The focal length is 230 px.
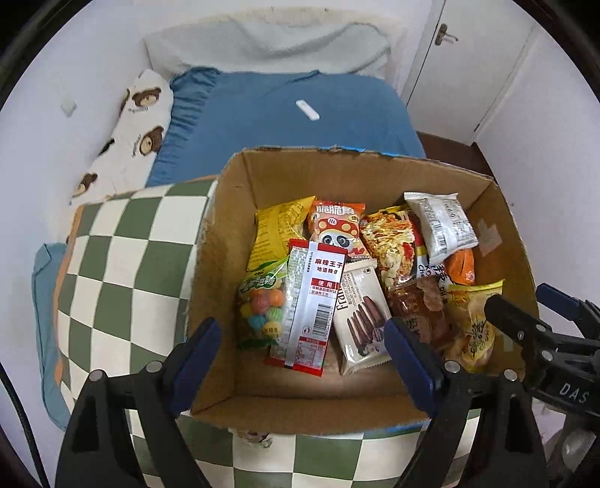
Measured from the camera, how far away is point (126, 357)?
0.219m

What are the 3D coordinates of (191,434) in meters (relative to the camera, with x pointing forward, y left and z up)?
(0.194, 0.133, -0.221)

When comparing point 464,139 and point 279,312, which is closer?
point 279,312

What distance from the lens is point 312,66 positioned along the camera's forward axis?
980 millimetres

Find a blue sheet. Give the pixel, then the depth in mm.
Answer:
(285, 113), 865 mm

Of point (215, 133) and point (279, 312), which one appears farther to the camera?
point (215, 133)

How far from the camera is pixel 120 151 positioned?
27.16 inches

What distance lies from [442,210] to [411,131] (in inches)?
35.01

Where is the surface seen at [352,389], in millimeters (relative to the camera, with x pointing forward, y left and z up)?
(207, -55, -141)

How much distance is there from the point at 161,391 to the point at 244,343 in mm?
162

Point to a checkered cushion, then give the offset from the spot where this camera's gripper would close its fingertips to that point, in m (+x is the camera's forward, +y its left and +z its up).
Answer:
(124,270), offset (0.124, 0.246, 0.011)

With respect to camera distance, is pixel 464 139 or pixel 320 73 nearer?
pixel 320 73

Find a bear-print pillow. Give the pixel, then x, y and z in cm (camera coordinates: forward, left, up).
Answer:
(128, 131), at (70.5, 76.8, 54.5)

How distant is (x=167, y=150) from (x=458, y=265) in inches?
40.24

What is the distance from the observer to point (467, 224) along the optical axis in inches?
8.19

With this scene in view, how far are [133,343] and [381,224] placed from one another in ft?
1.144

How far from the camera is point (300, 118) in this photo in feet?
2.807

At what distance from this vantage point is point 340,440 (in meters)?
0.192

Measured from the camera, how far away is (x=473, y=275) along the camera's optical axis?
0.244 meters

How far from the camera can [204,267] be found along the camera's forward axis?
171 mm
